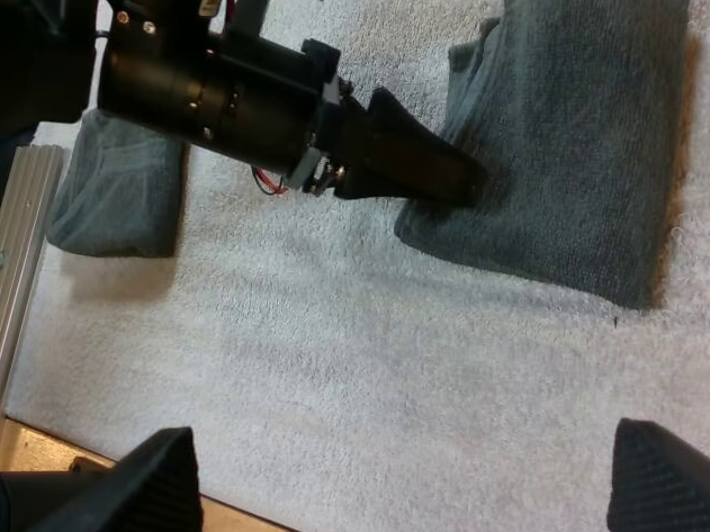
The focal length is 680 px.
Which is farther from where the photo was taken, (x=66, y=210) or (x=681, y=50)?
(x=66, y=210)

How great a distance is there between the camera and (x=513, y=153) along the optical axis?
1.256ft

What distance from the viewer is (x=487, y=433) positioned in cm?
37.2

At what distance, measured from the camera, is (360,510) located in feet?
1.339

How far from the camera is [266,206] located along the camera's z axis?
1.670ft

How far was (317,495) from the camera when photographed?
0.429 metres

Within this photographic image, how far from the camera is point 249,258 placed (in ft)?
1.664

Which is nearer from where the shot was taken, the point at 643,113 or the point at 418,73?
the point at 643,113

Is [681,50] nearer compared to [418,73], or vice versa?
[681,50]

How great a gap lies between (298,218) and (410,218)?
0.327 feet

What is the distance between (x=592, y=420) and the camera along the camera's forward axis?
341mm

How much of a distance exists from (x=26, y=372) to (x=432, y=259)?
0.439 m

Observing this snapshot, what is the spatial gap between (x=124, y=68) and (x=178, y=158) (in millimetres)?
274

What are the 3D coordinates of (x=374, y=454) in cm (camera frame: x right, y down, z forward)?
(1.1, 11.4, 41.1)

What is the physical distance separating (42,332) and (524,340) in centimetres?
47.6

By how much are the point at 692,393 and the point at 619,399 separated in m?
0.033

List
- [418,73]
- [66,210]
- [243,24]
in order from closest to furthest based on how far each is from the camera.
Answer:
[243,24] < [418,73] < [66,210]

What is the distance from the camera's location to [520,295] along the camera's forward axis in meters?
0.376

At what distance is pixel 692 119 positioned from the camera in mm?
341

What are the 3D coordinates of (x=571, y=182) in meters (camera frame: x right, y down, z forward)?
(0.113, -0.044, 0.360)

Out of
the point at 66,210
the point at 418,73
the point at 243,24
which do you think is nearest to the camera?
the point at 243,24

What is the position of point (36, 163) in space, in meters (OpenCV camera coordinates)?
(-0.316, -0.102, 0.692)

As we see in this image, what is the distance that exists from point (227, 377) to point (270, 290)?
0.232 feet
